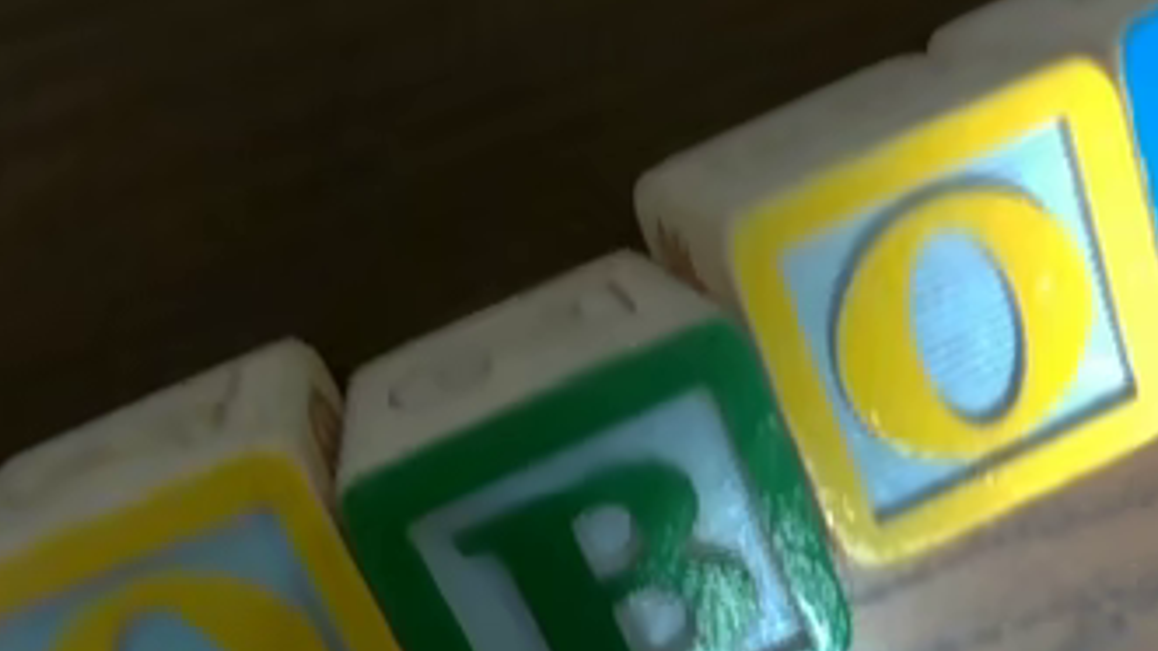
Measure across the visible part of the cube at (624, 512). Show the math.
True span ≈ 3.0 cm
Edges: (390, 613), (789, 442)
Apparent span = √((789 − 390)² + (613 − 442)²) = 434 px
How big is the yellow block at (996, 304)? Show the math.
True span ≈ 2.9 cm
Edges: (786, 401), (1151, 233)
Apparent span = √((1151 − 786)² + (401 − 233)²) = 402 px
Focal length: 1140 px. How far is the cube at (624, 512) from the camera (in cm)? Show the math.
Distance = focal length × true span / apparent span = 1140 × 3.0 / 434 = 7.9 cm
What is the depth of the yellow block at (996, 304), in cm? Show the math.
Distance = focal length × true span / apparent span = 1140 × 2.9 / 402 = 8.2 cm
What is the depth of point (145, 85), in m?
0.092
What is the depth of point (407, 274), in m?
0.101
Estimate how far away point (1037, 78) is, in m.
0.077
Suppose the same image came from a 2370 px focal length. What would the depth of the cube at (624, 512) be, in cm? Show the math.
Distance = focal length × true span / apparent span = 2370 × 3.0 / 434 = 16.4 cm
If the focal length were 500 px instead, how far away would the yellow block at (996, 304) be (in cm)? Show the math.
Distance = focal length × true span / apparent span = 500 × 2.9 / 402 = 3.6 cm
